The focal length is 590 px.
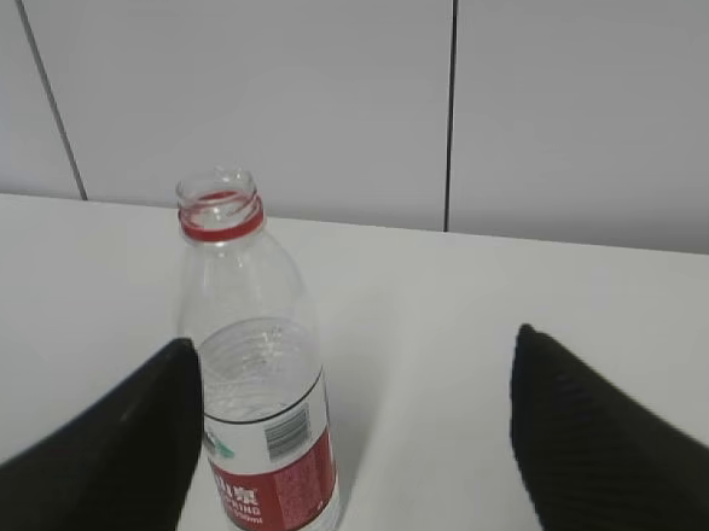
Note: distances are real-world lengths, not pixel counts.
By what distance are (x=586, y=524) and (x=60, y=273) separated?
560mm

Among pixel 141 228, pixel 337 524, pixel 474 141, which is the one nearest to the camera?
pixel 337 524

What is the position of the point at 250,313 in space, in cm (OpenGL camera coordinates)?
(-4.1, -1.9, -23.4)

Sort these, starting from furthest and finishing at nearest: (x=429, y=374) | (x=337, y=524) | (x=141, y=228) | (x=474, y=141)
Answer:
(x=141, y=228)
(x=474, y=141)
(x=429, y=374)
(x=337, y=524)

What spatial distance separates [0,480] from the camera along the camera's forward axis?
2.83 inches

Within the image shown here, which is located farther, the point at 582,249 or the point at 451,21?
the point at 582,249

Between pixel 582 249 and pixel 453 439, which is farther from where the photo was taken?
pixel 582 249

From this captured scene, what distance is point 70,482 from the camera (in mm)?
72

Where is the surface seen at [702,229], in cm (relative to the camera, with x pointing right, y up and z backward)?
(32.0, 3.3, -54.5)

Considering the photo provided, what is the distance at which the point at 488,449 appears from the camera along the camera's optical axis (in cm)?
38.2

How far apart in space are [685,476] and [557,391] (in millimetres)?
29

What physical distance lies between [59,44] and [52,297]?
242 millimetres

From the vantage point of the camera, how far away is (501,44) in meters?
0.476

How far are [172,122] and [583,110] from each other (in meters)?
0.388

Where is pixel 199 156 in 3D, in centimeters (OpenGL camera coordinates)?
(-15.9, 11.3, -61.0)

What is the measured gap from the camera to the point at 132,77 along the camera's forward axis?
0.570 m

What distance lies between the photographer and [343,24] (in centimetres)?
49.4

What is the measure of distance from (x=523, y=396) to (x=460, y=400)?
1.021ft

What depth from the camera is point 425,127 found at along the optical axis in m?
0.534

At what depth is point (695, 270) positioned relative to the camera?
0.513m

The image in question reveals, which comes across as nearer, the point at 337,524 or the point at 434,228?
the point at 337,524

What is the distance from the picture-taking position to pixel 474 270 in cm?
52.8

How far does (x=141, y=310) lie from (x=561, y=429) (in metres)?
0.463
